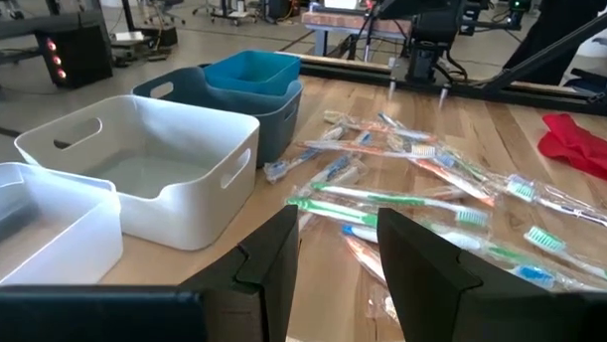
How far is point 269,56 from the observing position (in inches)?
25.84

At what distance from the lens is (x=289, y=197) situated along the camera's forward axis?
36.0cm

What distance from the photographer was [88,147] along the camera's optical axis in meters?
0.365

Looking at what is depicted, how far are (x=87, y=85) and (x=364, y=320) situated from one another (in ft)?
13.041

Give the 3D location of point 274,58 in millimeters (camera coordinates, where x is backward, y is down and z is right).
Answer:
(-652, -228, -58)

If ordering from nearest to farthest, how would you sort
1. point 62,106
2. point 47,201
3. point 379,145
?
1. point 47,201
2. point 379,145
3. point 62,106

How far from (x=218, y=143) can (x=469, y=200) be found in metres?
0.304

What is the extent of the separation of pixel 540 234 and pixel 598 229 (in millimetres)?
84

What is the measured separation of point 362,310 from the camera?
0.249 metres

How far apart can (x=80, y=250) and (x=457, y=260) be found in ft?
0.863

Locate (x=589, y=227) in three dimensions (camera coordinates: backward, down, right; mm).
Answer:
(-338, 61, 310)

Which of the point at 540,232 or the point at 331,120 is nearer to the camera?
the point at 540,232

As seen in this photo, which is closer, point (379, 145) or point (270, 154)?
point (270, 154)

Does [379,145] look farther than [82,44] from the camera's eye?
No

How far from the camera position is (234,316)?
0.144 feet

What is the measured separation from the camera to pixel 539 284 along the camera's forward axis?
26.5 centimetres

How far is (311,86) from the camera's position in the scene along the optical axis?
2.317 ft

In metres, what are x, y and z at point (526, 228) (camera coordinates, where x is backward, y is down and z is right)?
(-0.336, 0.061, 0.238)

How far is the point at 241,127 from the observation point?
36.2cm

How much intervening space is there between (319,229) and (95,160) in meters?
0.272

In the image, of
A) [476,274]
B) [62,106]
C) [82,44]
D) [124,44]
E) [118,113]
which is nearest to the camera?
[476,274]

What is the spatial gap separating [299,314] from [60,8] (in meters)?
4.602

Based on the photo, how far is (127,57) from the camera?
389.3 centimetres
